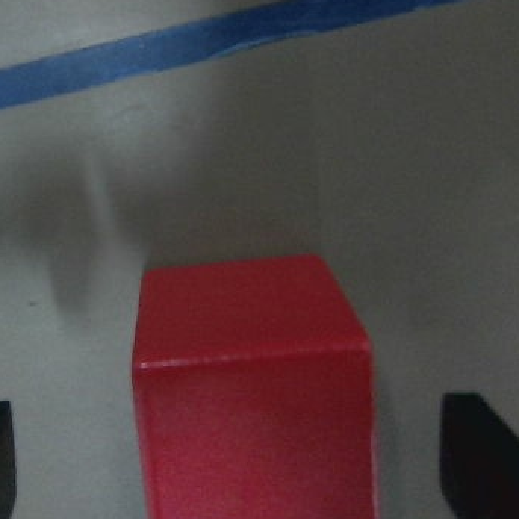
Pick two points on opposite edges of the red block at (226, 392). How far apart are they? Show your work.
Physical size ≈ 4.8 cm
Edge pixels: (134, 396), (370, 387)
Size in pixels = √((370 − 134)² + (396 − 387)²) = 236 px
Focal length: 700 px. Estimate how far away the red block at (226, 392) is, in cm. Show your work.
Depth = focal length × physical size / size in pixels = 700 × 4.8 / 236 = 14.2 cm
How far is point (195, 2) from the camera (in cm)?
17.2
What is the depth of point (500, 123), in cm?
17.9
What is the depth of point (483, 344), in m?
0.19
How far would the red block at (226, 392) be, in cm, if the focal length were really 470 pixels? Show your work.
Depth = focal length × physical size / size in pixels = 470 × 4.8 / 236 = 9.6 cm
